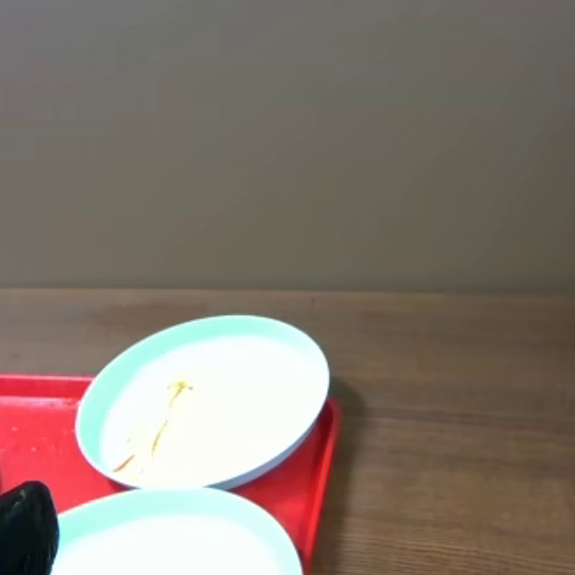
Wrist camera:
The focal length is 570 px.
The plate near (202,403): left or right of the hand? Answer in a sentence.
The side of the gripper that the plate near (202,403) is on is the left.
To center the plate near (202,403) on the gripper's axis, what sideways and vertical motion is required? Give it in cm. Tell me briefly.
Move the gripper 9.7 cm left and 17.8 cm down.
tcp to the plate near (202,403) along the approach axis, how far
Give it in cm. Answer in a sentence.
To be level with the plate near (202,403), the gripper must still advance 28.8 cm.
